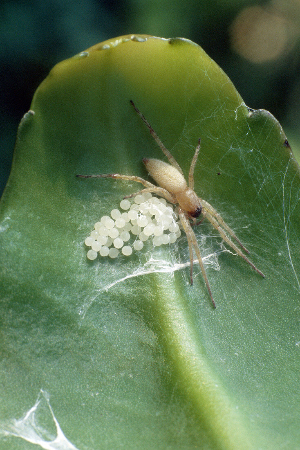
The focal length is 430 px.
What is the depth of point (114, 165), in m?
0.039
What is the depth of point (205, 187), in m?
0.042
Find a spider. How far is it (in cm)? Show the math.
Location: (182, 199)
Edge pixels: (130, 102), (263, 276)
Size in the image = √((263 - 130)² + (276 - 102)²) = 219 px
Real size ≈ 2.2 cm
Depth = focal length · real size / size in the image = 430 · 2.2 / 219 = 4.3 cm
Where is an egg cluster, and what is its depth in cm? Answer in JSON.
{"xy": [134, 227], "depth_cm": 4.0}
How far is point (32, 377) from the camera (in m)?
0.034
